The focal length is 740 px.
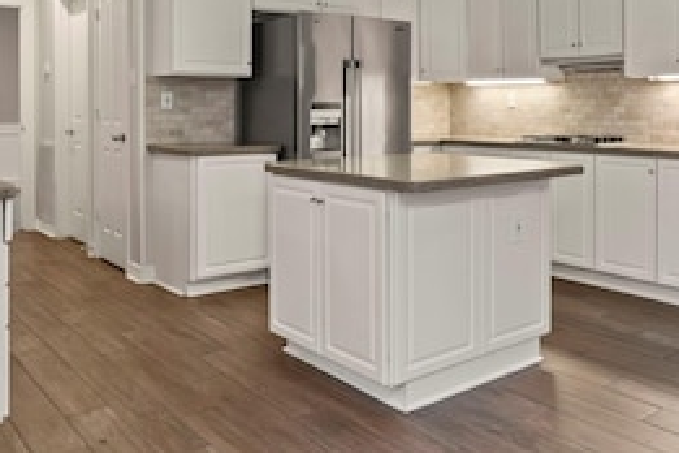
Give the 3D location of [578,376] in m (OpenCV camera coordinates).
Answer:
(1.08, 0.67, 3.32)

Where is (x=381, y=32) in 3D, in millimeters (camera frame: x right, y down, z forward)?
(314, -1433, 5403)

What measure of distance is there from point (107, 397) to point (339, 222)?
1.18 m

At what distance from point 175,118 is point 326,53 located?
1174 millimetres

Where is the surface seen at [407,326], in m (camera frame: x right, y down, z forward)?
(0.29, 0.38, 3.02)

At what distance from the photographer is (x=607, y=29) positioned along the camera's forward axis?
478cm

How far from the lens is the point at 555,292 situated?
474 cm

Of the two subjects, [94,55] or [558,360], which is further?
[94,55]

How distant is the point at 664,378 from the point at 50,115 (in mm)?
5983

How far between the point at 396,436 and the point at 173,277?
2.75 metres

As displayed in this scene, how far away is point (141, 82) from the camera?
536 centimetres

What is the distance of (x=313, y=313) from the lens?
3.49 m

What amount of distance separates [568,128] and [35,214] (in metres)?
5.06

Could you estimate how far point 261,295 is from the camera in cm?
512

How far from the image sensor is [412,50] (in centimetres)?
596

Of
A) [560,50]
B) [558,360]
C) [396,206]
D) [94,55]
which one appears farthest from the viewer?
[94,55]

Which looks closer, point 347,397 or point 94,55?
point 347,397

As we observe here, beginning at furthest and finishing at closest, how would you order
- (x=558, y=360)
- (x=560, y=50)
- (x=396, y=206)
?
1. (x=560, y=50)
2. (x=558, y=360)
3. (x=396, y=206)

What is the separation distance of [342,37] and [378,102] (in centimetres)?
56

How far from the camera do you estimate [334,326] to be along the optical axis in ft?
11.0

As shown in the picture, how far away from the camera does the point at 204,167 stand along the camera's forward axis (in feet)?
16.3

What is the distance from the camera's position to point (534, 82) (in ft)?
19.5

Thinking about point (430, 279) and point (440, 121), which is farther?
point (440, 121)
